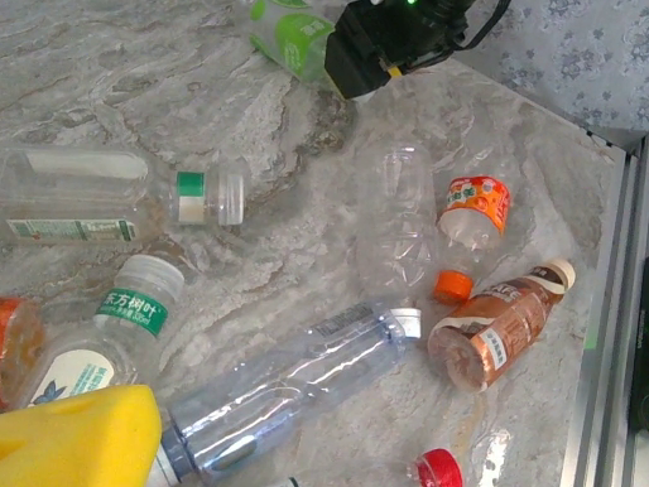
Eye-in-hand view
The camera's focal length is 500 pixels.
From the camera's view, if a tape measure were pulled out from the orange cap seen at (455, 287) to reach the gripper, which way would it extend, right or left? -> Left.
Turn this photo 90° to the right: does the orange cap seen at (455, 287) end up above or below the green label seen at (123, 303)? -> Below.
To start with the rightmost of the two items in the image, which should the arm pick up, the red cap seen at (440, 473) or the green label seen at (123, 303)? -> The red cap.
Does a band rising from the image's bottom edge touch the red cap seen at (440, 473) before it touches the green label seen at (123, 303)? -> Yes.
Viewed upside down, would the orange cap seen at (455, 287) look higher in the photo than the white cap seen at (162, 478)? -> No.
In photo terms, if a rope tied to the red cap seen at (440, 473) is pulled leftwards, does the red cap seen at (440, 473) move away from the centre or toward the centre? -> Toward the centre.
